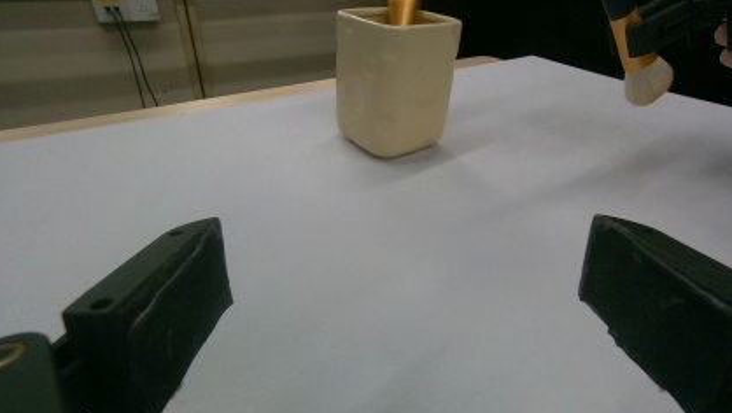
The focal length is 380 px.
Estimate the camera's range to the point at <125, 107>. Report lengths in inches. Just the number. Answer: 50.2
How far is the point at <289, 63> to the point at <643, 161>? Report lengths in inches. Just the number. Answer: 58.1
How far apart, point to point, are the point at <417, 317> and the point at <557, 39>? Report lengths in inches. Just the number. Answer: 46.5
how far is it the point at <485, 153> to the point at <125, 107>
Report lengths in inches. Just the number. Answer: 52.6
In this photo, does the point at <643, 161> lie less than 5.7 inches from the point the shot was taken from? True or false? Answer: false
